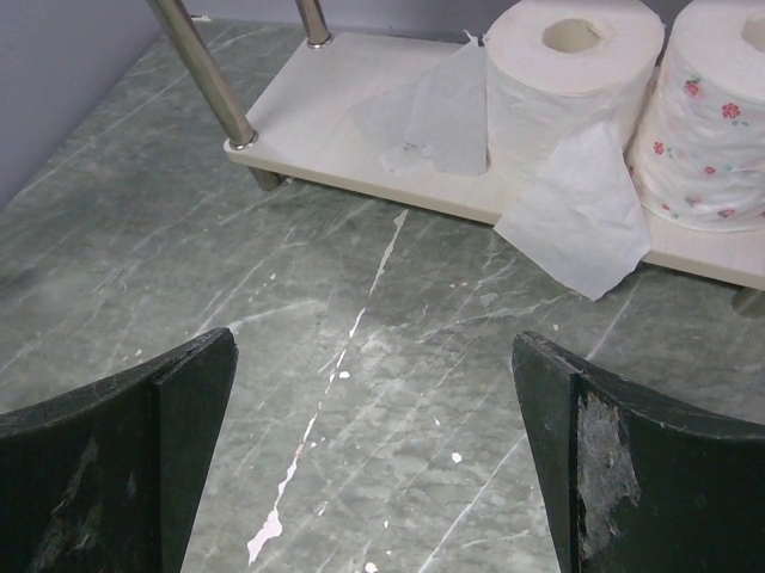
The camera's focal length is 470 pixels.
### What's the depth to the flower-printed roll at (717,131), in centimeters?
26cm.

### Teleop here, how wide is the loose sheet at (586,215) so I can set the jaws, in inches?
Approximately 4in.

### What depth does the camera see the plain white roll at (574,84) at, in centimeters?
Maybe 28cm.

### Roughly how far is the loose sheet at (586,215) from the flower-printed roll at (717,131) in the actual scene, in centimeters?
Just about 9cm.

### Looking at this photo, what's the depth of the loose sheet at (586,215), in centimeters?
The camera is 32cm from the loose sheet at (586,215).

